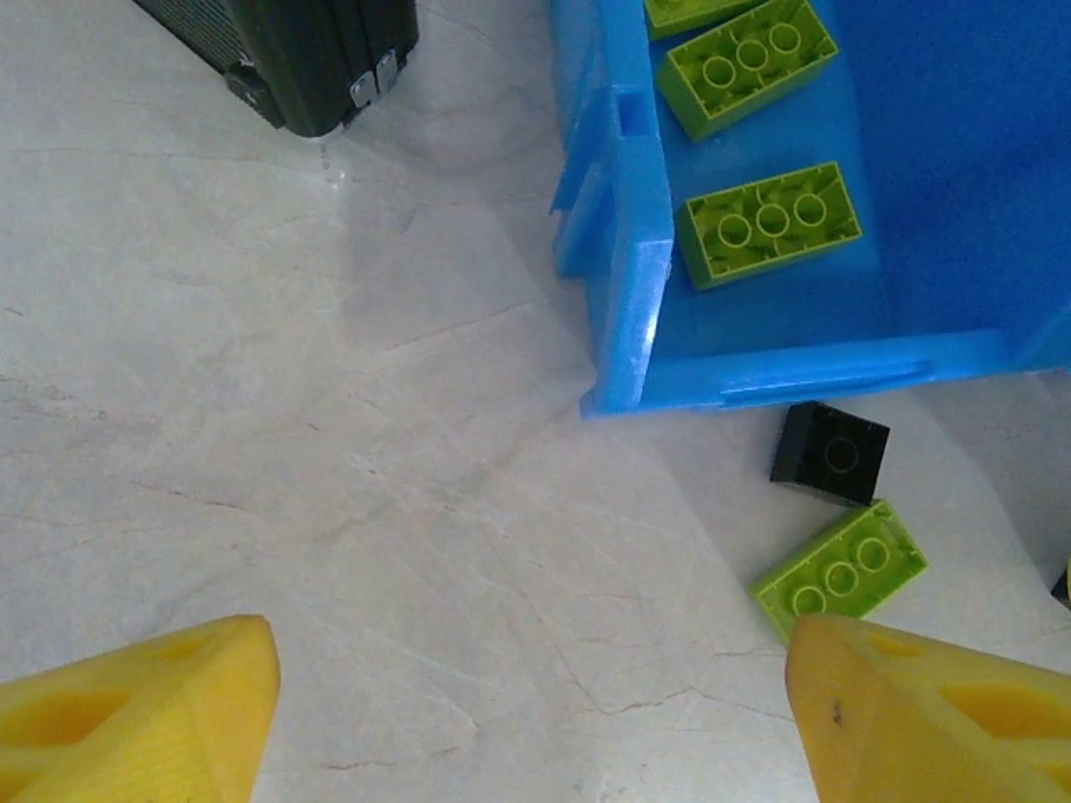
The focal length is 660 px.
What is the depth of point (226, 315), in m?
0.250
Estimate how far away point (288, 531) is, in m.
0.243
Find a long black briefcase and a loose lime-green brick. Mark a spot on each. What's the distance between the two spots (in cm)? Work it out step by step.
Long black briefcase: at (302, 51), depth ≈ 19.7 cm
Loose lime-green brick: at (840, 569), depth ≈ 25.4 cm
Difference across the image ≈ 25.6 cm
Depth difference = 25.4 - 19.7 = 5.7 cm
Total distance = sqrt(difference across the image^2 + depth difference^2) = sqrt(25.6^2 + 5.7^2) = 26.2 cm
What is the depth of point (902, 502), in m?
0.268
